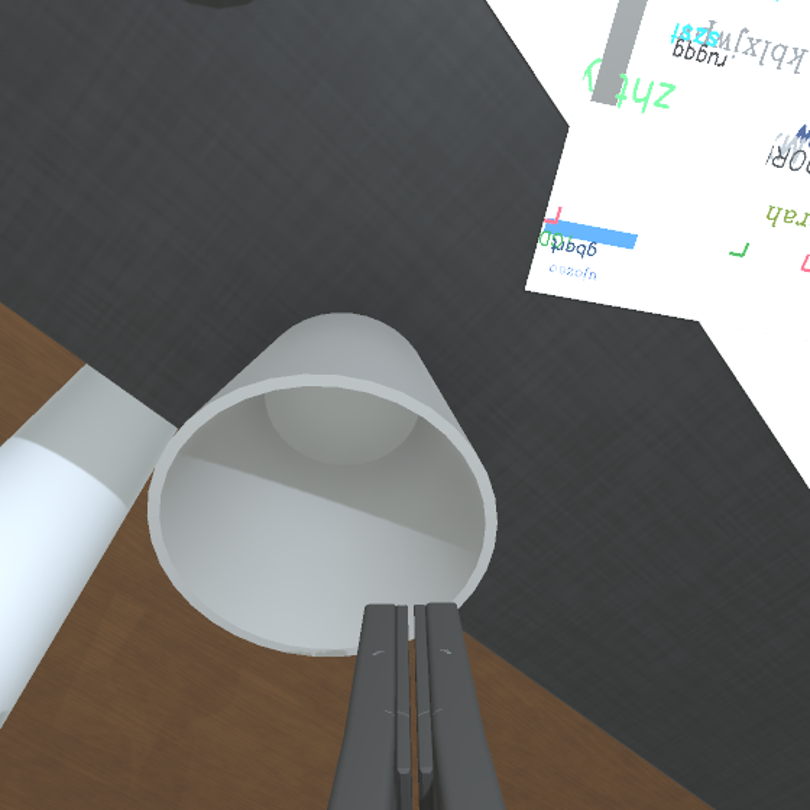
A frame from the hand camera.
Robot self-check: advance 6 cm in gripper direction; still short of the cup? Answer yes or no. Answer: yes
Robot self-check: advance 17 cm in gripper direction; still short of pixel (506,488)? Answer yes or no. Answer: no
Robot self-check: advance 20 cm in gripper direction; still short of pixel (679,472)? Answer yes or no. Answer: no
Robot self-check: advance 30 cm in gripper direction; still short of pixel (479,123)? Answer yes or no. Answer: no
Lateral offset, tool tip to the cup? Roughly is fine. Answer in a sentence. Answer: Relative to the jaws, the side-to-side position of the cup is 3 cm left.
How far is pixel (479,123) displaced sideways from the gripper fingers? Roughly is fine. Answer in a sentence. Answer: Relative to the jaws, the side-to-side position of pixel (479,123) is 2 cm right.
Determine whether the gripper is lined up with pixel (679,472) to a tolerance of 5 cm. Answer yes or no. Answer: no
